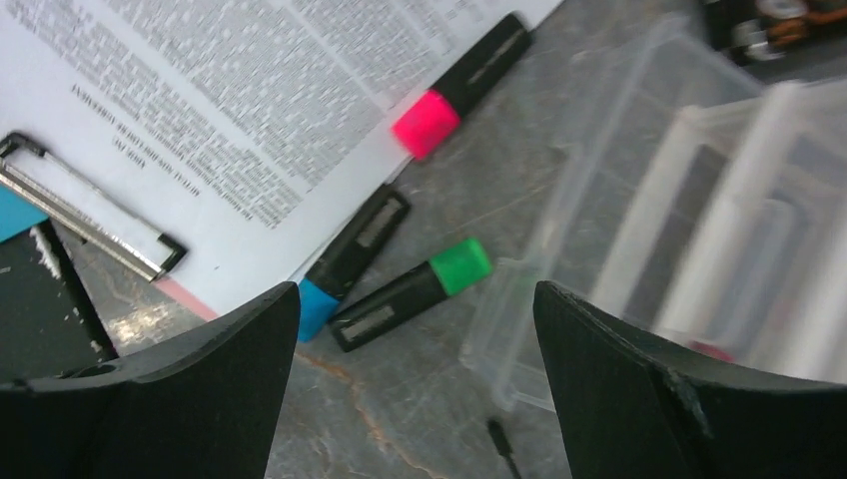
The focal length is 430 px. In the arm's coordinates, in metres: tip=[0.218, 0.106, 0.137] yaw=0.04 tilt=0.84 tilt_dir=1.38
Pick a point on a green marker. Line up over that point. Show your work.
Green marker: at (433, 281)
Where the gripper would land: (371, 256)
Error right in the picture ≈ 0.037 m
Error up in the picture ≈ -0.017 m
Picture right, in the arm's axes = (cos(yaw), sin(yaw)) = (cos(0.04), sin(0.04)) = (0.999, 0.040)
Picture up, in the arm's axes = (-sin(yaw), cos(yaw)) = (-0.040, 0.999)
Move = error right · picture right + error up · picture up = 0.037 · (0.999, 0.040) + (-0.017) · (-0.040, 0.999) = (0.038, -0.016) m
Goal = tip + move = (0.218, 0.106) + (0.038, -0.016) = (0.256, 0.090) m
Distance to move = √(0.038² + (-0.016)²) = 0.041 m
Already lined up (within 0.02 m)? 0.041 ≥ 0.02, so no
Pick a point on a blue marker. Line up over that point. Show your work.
Blue marker: at (334, 274)
Where the gripper would land: (371, 256)
Error right in the picture ≈ -0.022 m
Error up in the picture ≈ -0.010 m
Picture right, in the arm's axes = (cos(yaw), sin(yaw)) = (cos(0.04), sin(0.04)) = (0.999, 0.040)
Picture up, in the arm's axes = (-sin(yaw), cos(yaw)) = (-0.040, 0.999)
Move = error right · picture right + error up · picture up = -0.022 · (0.999, 0.040) + (-0.010) · (-0.040, 0.999) = (-0.022, -0.011) m
Goal = tip + move = (0.218, 0.106) + (-0.022, -0.011) = (0.196, 0.095) m
Distance to move = √((-0.022)² + (-0.011)²) = 0.025 m
Already lined up (within 0.02 m)? 0.025 ≥ 0.02, so no
